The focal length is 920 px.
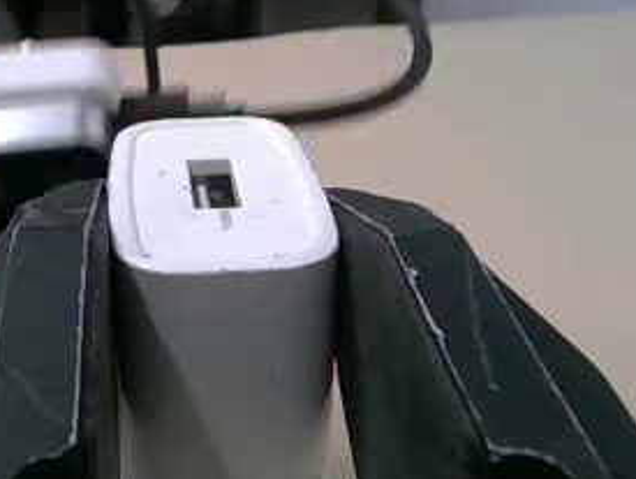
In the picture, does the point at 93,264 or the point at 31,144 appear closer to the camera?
the point at 93,264

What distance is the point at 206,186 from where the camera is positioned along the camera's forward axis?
0.10m

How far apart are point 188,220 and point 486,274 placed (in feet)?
0.09

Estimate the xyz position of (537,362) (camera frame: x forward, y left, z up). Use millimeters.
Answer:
(71, -15, -9)

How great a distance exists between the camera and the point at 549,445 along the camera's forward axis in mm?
67

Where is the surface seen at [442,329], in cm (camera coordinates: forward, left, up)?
(7.2, -0.9, -0.6)

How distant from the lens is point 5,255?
0.07 meters

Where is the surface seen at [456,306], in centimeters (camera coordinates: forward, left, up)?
(7.4, -1.0, -0.5)

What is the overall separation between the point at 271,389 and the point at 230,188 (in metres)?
0.02

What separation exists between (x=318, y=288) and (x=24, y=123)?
133mm

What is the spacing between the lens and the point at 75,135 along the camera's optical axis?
0.657 ft

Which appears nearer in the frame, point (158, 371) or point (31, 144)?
point (158, 371)

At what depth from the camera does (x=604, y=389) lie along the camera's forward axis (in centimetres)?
7.1

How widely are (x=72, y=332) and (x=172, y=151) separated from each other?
0.04 metres

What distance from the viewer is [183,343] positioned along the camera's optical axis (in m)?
0.09

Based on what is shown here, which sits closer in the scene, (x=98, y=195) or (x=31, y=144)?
(x=98, y=195)

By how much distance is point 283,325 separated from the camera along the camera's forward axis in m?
0.09

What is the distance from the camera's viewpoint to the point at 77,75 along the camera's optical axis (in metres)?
0.21

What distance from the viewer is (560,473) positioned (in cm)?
6.6
